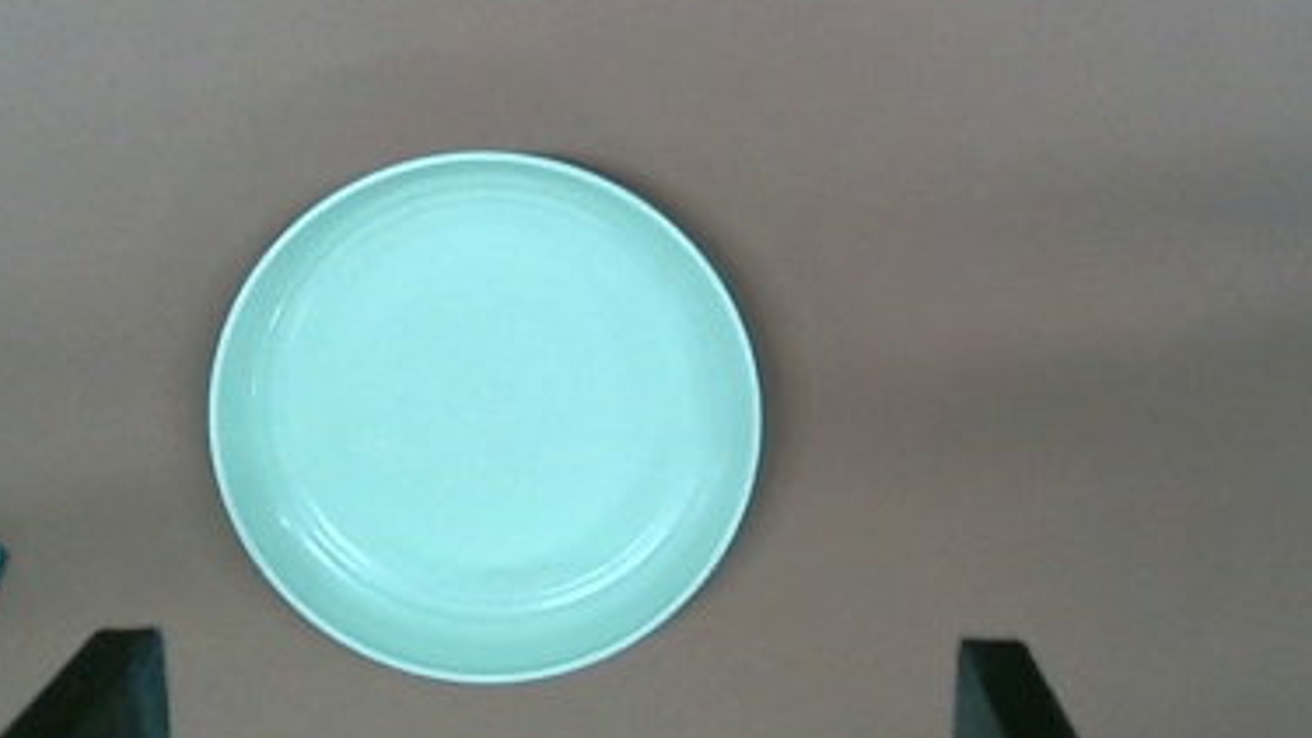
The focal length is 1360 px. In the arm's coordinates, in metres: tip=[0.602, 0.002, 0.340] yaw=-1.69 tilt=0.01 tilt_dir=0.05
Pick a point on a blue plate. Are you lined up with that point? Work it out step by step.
Blue plate: pixel (488, 407)
Where the gripper would land: (625, 241)
Error right in the image ~ -0.052 m
Error up in the image ~ -0.064 m
Image right, in the arm's axes = (cos(yaw), sin(yaw)) = (cos(-1.69), sin(-1.69)) = (-0.119, -0.993)
Image up, in the arm's axes = (-sin(yaw), cos(yaw)) = (0.993, -0.119)
Move = error right * image right + error up * image up = -0.052 * (-0.119, -0.993) + (-0.064) * (0.993, -0.119) = (-0.057, 0.059) m
Goal = tip + move = (0.602, 0.002) + (-0.057, 0.059) = (0.545, 0.061) m
Distance to move = sqrt((-0.057)**2 + 0.059**2) = 0.082 m
Lined up (within 0.02 m)? 0.082 >= 0.02, so no
